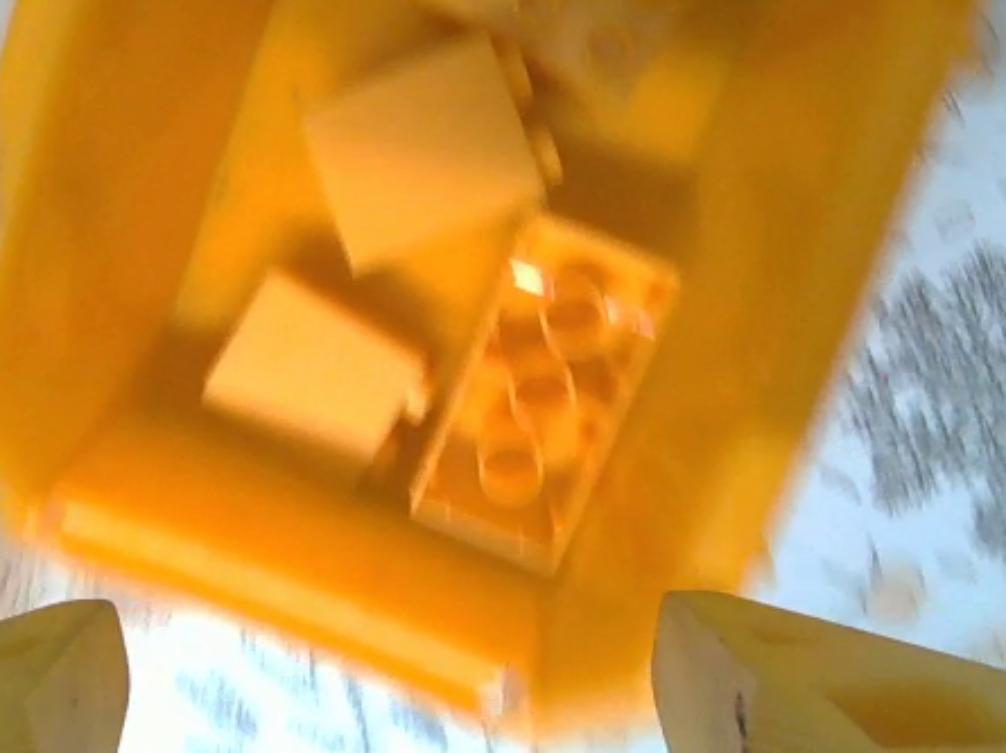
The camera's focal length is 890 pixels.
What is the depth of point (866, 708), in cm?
7.1
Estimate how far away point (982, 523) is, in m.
0.188
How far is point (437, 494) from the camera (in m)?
0.179
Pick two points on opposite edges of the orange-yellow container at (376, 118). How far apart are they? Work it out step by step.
Physical size ≈ 12.2 cm
Endpoints: (19, 8), (870, 271)
Apparent size = √((870 - 19)² + (271 - 8)²) = 891 px
